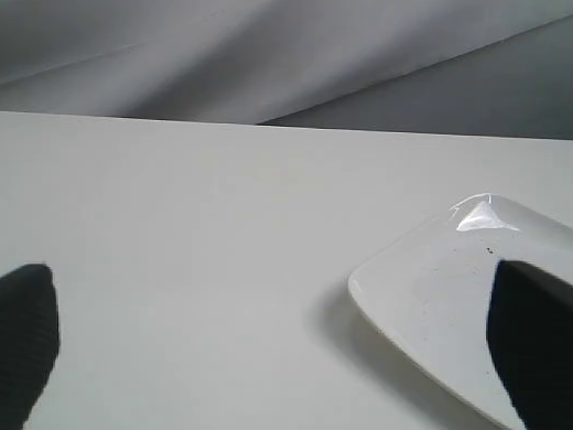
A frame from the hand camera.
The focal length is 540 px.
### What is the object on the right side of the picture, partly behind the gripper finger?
a white plate or tray

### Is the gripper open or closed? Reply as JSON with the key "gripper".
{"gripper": "open"}

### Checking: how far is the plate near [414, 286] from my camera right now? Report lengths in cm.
41.5

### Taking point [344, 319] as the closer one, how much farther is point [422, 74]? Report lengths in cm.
36.3

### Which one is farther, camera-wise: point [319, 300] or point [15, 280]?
point [319, 300]

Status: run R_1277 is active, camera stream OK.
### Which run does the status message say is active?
R_1277

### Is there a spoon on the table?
No, there is no spoon on the table.

